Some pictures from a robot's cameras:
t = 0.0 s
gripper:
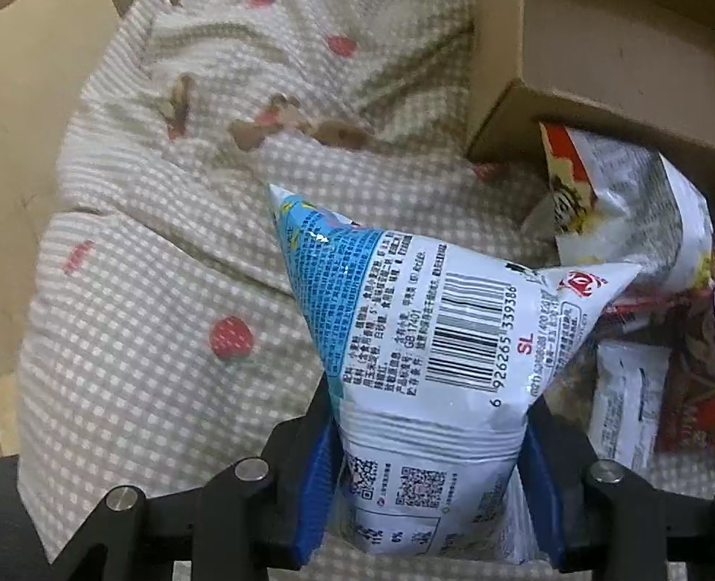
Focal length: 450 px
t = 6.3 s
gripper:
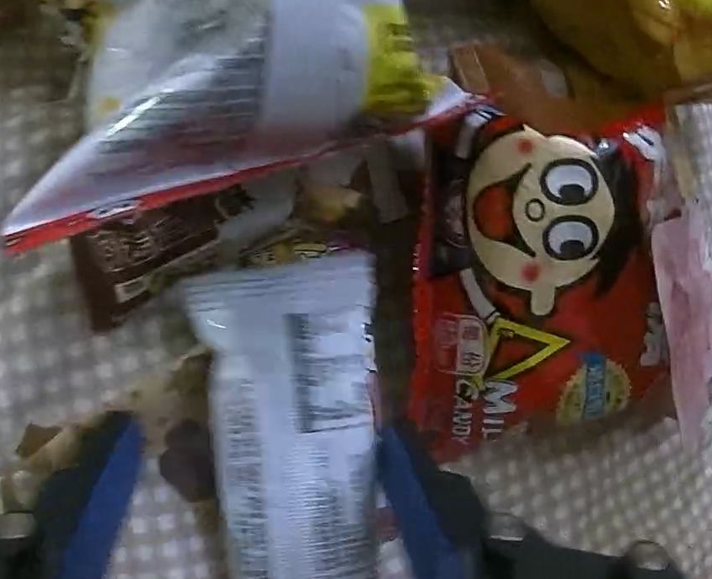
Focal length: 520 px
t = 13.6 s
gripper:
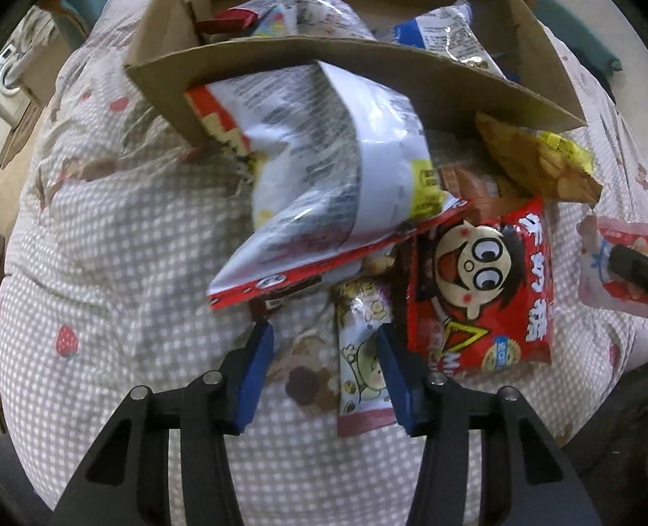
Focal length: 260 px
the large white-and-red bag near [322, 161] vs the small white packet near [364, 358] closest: the large white-and-red bag
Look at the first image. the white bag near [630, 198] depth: 6.3 in
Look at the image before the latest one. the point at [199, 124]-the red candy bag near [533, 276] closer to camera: the point at [199, 124]
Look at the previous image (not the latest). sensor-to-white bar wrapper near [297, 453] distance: 4.3 in
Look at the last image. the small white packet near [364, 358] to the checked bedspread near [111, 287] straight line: 5.6 in
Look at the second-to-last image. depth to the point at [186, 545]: 4.4 in
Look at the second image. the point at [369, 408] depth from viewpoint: 4.5 in
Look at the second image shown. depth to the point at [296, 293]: 4.5 in
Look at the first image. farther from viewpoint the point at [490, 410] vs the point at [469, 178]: the point at [469, 178]
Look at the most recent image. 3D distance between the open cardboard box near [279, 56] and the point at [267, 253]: 2.8 in
